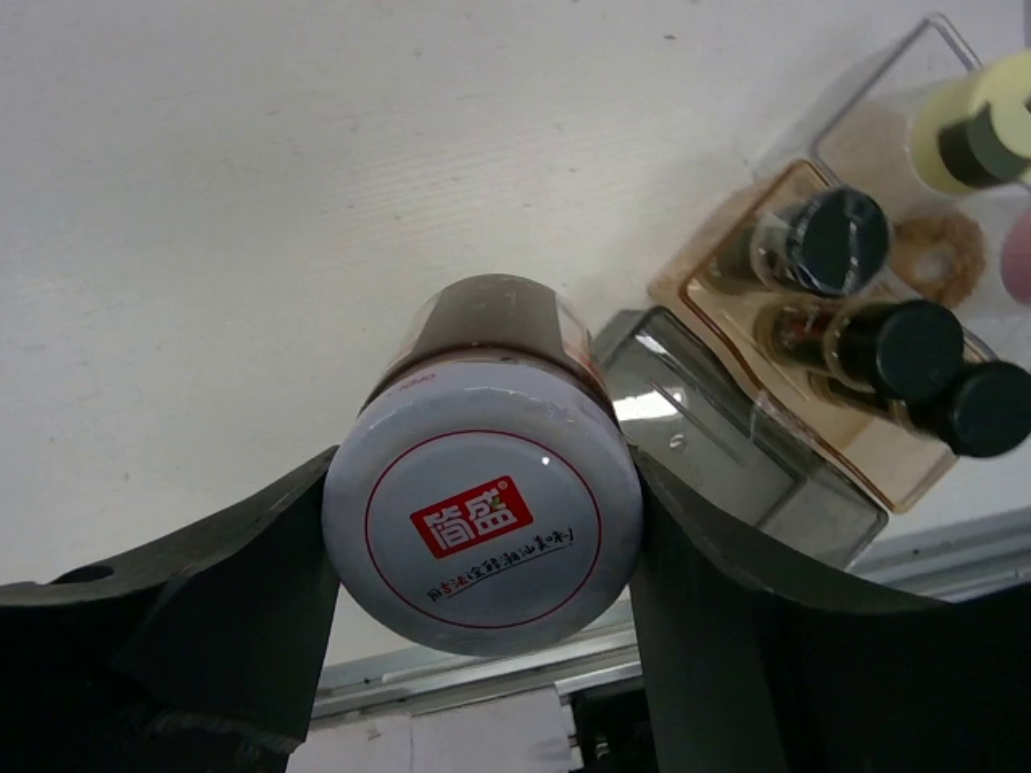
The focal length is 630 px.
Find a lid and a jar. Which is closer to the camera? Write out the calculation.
Lid: pixel (896, 347), depth ≈ 24.6 cm
Jar: pixel (480, 506), depth ≈ 11.3 cm
Depths: 11.3 < 24.6
Closer: jar
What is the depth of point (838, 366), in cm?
27.6
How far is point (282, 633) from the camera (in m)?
0.103
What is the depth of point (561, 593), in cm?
12.0
